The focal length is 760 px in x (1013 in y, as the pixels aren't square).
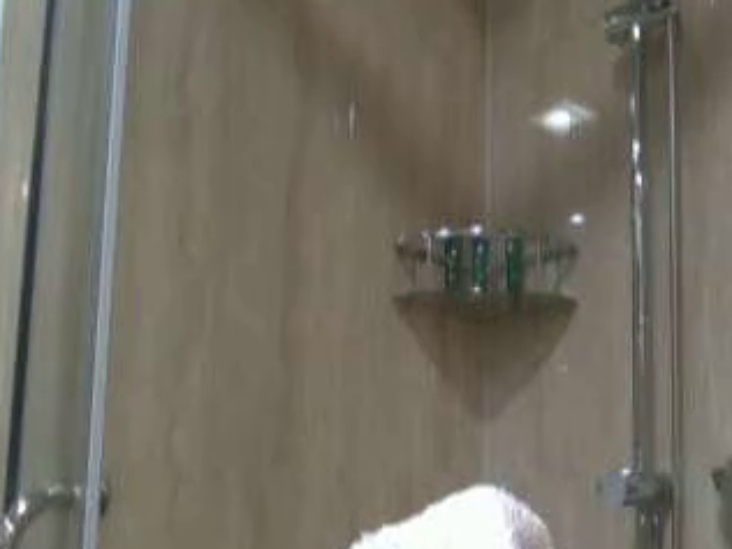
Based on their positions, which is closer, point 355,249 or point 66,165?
point 66,165

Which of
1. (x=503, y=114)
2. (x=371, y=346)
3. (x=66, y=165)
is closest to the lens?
(x=66, y=165)

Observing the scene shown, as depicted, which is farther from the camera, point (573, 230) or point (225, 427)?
point (573, 230)

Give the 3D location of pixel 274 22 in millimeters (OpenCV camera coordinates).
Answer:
(-143, -299, 1236)

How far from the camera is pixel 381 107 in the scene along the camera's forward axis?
1342 millimetres

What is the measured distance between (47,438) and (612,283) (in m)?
0.896

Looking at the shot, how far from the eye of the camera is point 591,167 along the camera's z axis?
1263mm

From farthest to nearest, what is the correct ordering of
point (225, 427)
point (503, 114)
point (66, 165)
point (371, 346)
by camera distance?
point (503, 114)
point (371, 346)
point (225, 427)
point (66, 165)

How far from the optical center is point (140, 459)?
1025 millimetres

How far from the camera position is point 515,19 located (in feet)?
4.767

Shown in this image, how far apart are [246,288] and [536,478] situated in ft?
1.793

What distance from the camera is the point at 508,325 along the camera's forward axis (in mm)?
1377

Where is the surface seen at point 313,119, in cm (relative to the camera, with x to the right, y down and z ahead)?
(-8.3, -18.8, 125.5)

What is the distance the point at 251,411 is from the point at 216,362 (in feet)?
0.247

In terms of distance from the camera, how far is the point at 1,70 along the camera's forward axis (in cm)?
93.9

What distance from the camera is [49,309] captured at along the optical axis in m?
0.592

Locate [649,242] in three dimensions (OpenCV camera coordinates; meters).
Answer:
(0.437, -0.038, 1.123)

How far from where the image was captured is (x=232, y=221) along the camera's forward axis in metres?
1.150

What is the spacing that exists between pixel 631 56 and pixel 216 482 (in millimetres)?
814

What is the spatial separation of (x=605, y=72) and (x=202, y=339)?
0.735m

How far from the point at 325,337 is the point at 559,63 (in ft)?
1.848

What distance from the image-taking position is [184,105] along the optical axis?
1130mm
